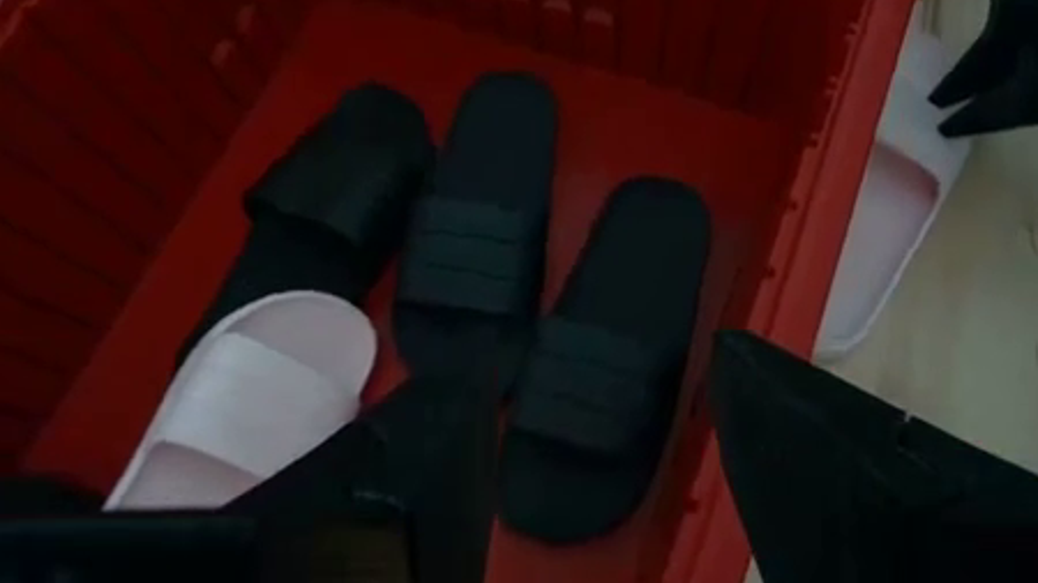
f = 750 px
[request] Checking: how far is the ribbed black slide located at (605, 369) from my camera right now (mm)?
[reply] 415 millimetres
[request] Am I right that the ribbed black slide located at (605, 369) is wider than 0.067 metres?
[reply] Yes
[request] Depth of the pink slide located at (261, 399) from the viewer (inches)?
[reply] 15.3 inches
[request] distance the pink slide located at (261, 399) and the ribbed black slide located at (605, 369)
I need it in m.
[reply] 0.184 metres
